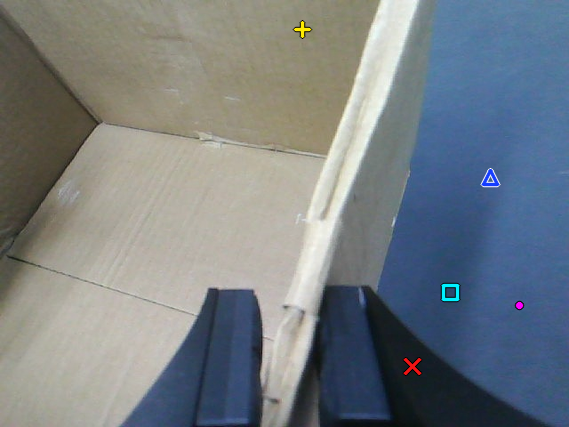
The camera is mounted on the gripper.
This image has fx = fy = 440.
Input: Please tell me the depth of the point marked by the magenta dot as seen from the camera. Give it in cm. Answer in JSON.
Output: {"estimate_cm": 42.4}
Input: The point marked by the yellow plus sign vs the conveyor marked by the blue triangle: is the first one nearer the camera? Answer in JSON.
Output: {"estimate": true}
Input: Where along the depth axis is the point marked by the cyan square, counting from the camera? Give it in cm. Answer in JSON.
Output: {"estimate_cm": 44.4}
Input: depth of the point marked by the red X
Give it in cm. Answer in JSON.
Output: {"estimate_cm": 7.6}
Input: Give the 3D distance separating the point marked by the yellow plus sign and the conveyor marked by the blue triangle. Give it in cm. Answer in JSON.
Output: {"estimate_cm": 34.7}
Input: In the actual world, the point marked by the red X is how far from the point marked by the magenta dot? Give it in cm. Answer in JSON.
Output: {"estimate_cm": 41.0}
